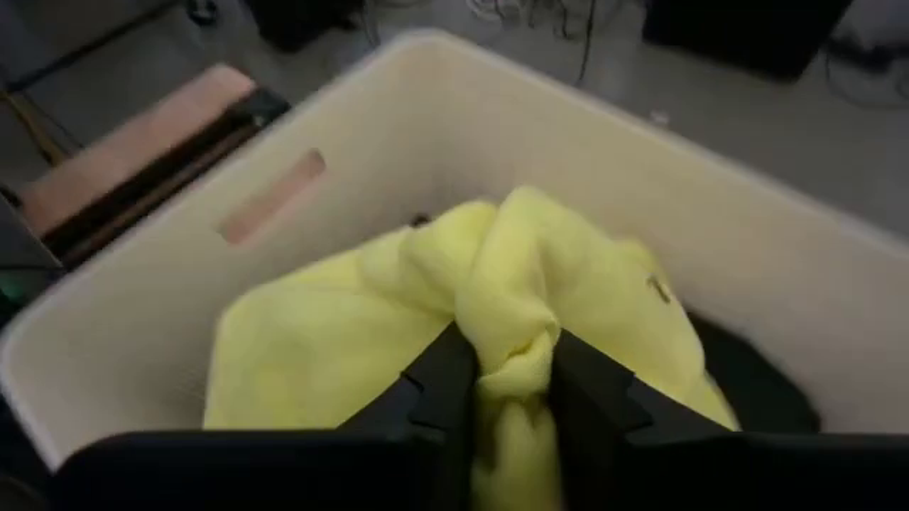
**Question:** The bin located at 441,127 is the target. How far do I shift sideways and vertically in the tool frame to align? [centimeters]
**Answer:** 2.3 left, 2.6 up

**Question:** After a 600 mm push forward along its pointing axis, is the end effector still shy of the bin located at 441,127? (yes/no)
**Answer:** no

